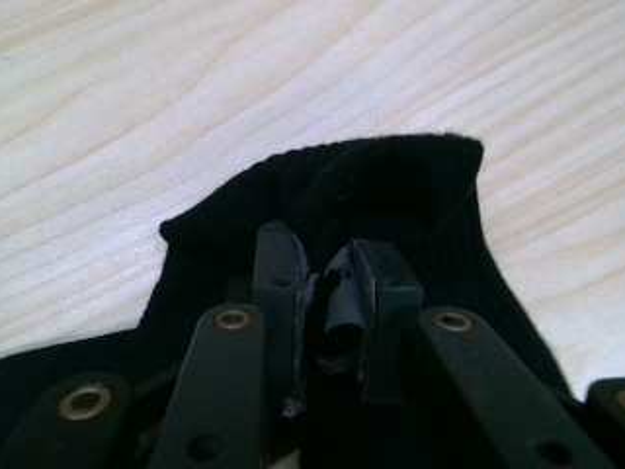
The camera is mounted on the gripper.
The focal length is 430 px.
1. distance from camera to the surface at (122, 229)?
117mm
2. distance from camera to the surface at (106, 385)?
58mm
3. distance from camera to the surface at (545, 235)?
125mm
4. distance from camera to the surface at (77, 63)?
131mm
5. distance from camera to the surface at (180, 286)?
95mm
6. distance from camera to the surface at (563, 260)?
123mm
